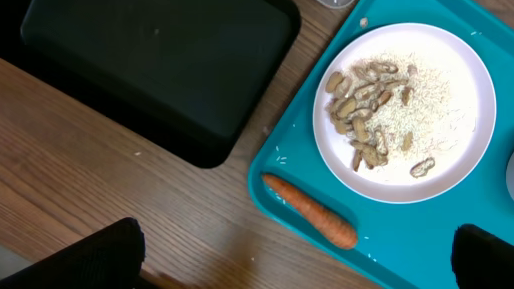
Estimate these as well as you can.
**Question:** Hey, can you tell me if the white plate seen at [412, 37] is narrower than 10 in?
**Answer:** Yes.

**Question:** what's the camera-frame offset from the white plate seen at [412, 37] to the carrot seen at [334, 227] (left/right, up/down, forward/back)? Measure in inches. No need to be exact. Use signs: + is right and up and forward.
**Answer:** -3, -8, 1

